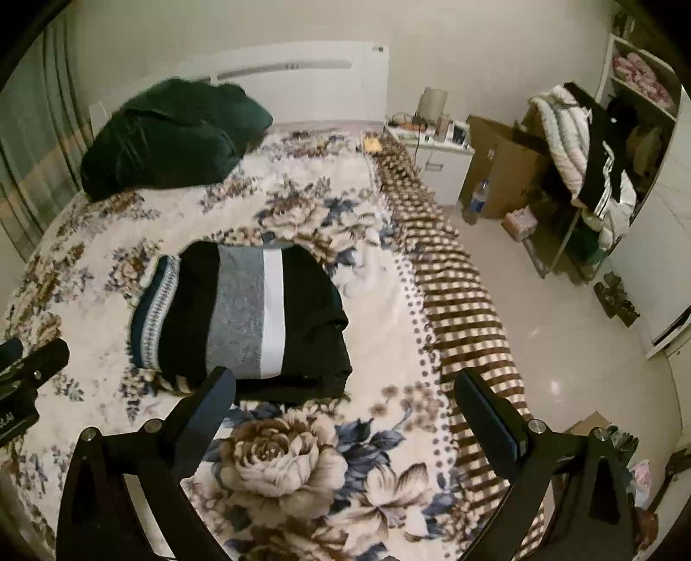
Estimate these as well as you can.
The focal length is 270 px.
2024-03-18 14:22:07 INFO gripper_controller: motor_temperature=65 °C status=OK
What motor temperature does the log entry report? The log entry reports a motor temperature of 65 °C.
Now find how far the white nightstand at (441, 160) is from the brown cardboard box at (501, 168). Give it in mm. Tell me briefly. Roughly 344 mm.
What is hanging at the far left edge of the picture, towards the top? A curtain
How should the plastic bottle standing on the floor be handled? It should be grasped gently around its body and kept upright so that it is neither crushed nor spilled.
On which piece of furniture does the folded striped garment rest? On the bed
